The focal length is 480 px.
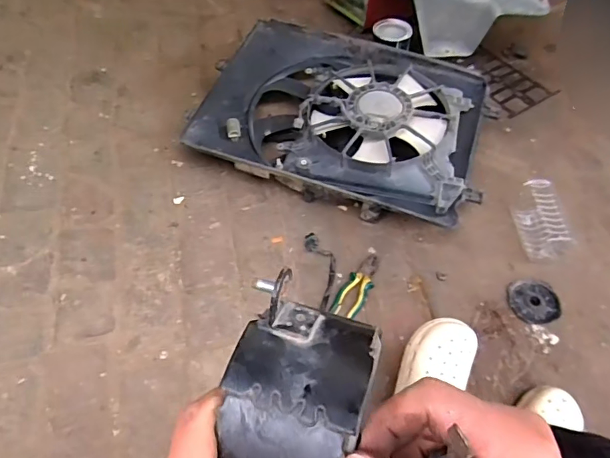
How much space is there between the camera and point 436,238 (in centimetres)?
103.8

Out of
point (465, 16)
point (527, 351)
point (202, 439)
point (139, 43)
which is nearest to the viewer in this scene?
point (202, 439)

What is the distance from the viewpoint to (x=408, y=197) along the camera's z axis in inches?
39.74

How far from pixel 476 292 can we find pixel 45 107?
3.614 ft

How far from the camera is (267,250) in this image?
1.002 meters

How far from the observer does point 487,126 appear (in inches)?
49.92

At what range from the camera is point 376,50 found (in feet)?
4.010

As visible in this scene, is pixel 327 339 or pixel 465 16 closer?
pixel 327 339

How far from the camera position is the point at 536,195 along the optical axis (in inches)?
39.95

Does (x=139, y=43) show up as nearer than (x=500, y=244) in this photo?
No

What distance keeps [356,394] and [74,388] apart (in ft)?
2.522

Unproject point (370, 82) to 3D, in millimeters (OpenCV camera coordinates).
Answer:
(150, -337, 1102)

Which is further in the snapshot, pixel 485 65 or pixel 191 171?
pixel 485 65

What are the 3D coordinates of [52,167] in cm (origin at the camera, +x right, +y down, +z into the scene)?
(-57.2, -13.9, 108.7)

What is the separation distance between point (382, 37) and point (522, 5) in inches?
14.54

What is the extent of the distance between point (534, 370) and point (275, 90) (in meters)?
0.852

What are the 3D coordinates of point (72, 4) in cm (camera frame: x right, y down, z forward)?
(-71.1, -68.6, 146.7)

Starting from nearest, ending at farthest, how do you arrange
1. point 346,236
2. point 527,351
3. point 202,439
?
1. point 202,439
2. point 527,351
3. point 346,236

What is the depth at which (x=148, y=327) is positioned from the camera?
2.911 feet

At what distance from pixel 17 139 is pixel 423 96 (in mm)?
951

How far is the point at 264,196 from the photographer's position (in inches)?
42.80

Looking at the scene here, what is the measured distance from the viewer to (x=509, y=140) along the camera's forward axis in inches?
48.24

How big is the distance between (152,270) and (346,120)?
51.4 cm
